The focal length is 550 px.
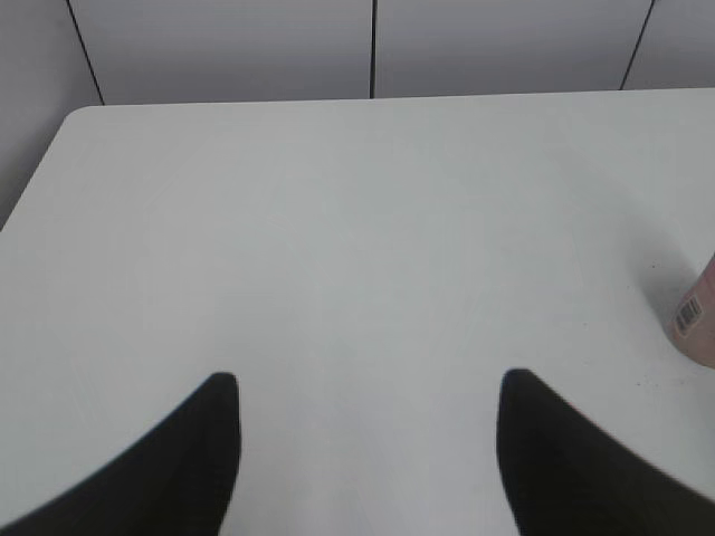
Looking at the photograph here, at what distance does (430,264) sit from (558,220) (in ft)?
0.418

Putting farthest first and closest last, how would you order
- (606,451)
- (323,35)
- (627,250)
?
1. (323,35)
2. (627,250)
3. (606,451)

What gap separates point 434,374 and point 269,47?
43.4 cm

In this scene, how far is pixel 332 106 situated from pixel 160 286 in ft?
0.973

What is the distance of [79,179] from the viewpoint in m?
0.501

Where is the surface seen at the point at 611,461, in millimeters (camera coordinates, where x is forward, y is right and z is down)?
(79, 36, 30)

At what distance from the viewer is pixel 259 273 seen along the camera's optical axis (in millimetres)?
426

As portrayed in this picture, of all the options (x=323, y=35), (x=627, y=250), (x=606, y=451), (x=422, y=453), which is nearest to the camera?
(x=606, y=451)

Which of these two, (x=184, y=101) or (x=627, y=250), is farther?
(x=184, y=101)

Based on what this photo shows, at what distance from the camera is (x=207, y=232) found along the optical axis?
45.7 centimetres

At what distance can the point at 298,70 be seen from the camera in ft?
2.110

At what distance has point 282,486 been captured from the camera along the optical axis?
30.7 cm

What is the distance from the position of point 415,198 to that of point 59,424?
12.66 inches

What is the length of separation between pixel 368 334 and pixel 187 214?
0.654 ft

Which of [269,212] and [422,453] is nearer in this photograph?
[422,453]

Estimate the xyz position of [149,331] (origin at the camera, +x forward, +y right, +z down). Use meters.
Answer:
(0.382, -0.147, 0.054)

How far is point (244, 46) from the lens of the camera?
62.0cm

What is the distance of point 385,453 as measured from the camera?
32.3cm

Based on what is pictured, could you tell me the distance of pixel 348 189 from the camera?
1.654 feet

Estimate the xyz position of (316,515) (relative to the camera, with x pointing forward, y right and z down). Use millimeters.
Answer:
(298, -24, 142)

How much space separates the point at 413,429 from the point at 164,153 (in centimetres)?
36.3

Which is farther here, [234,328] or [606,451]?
[234,328]

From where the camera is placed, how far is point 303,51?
2.064 ft
